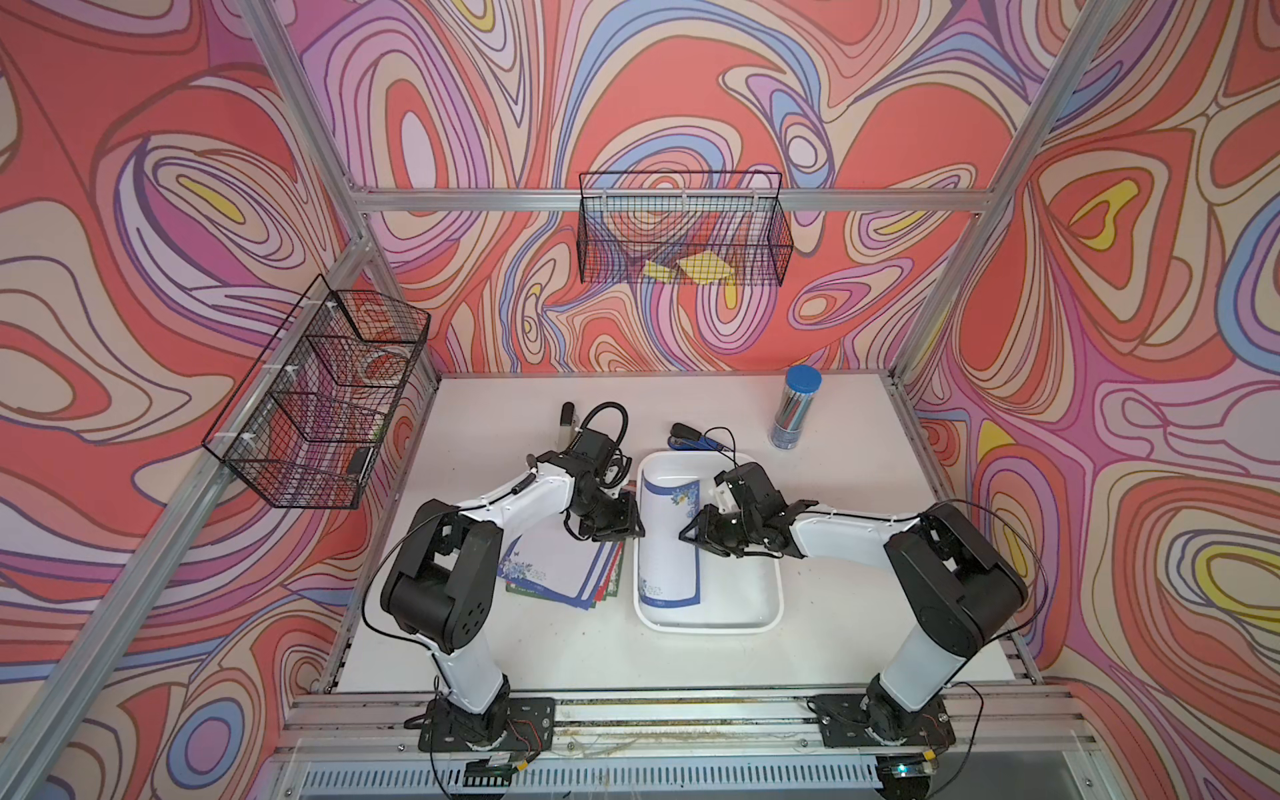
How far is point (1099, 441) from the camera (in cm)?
71.5
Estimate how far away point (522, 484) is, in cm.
58.8
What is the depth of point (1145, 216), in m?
0.65
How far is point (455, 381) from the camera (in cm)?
124.6
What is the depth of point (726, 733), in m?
0.74
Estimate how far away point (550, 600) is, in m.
0.87
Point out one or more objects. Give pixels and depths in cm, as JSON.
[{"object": "yellow sticky note small", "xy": [664, 275], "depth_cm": 85.0}, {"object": "aluminium base rail", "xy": [395, 746], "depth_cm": 72.8}, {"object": "blue lid pen tube", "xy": [803, 382], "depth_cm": 94.9}, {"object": "yellow sticky note large", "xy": [705, 267], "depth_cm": 92.5}]
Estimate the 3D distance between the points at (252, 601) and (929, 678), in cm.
90.8
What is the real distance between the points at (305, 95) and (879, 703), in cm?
124.0
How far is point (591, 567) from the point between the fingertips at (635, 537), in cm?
10.3
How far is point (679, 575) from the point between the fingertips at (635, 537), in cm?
10.3
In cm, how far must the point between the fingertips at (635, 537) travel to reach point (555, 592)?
17.3
